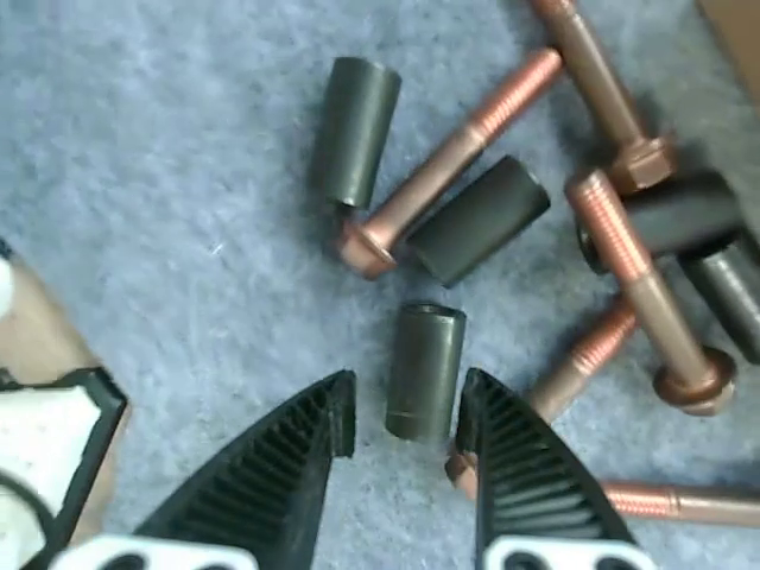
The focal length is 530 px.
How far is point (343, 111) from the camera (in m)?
0.13
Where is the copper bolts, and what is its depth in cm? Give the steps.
Pixel: (453, 162)
Edge pixels: (349, 264), (558, 73)
Apparent span = sqrt((558 - 349)**2 + (264 - 73)**2) = 283 px
Physical span ~ 7.2 cm
Depth = focal length * physical span / apparent span = 530 * 7.2 / 283 = 13.5 cm
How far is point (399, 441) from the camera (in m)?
0.15
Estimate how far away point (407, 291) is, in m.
0.15
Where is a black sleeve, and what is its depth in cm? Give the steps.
Pixel: (425, 368)
Edge pixels: (414, 440), (433, 303)
Apparent span = sqrt((433 - 414)**2 + (440 - 303)**2) = 138 px
Physical span ~ 3.6 cm
Depth = focal length * physical span / apparent span = 530 * 3.6 / 138 = 13.8 cm
